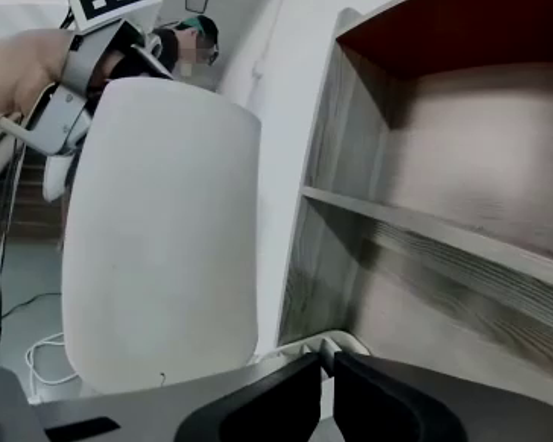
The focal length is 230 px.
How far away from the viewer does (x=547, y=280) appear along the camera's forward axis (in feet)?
0.184

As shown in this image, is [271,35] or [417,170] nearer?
[417,170]

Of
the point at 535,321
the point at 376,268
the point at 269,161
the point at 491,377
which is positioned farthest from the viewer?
the point at 269,161

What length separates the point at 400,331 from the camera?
26.6 centimetres

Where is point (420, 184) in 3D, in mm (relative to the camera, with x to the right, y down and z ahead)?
(188, -52, 264)

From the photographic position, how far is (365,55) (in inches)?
10.65

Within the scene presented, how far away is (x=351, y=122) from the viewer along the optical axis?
29.9 cm

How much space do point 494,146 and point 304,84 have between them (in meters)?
0.603

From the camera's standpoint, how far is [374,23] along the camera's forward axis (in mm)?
199

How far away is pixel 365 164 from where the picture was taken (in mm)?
325

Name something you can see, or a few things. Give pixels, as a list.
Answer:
- shade [163,236]

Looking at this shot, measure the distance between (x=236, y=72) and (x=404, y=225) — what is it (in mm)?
2513

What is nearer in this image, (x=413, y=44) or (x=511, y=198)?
(x=511, y=198)

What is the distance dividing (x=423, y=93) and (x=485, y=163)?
0.489ft

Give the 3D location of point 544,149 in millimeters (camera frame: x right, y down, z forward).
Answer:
(246, -76, 120)

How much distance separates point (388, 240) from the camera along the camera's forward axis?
301 mm

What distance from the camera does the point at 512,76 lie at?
14.5 cm

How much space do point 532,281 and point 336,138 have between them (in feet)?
0.933
